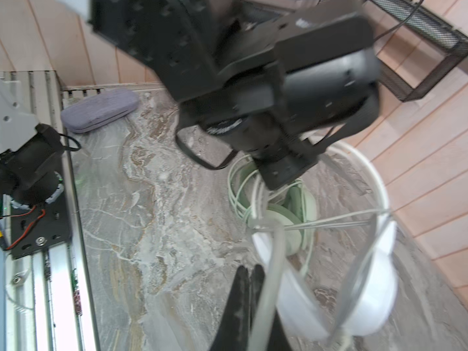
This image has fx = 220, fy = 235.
The distance from the camera to the grey pouch comes out to 48.3 centimeters.
The grey pouch is roughly 6.2 centimeters across.
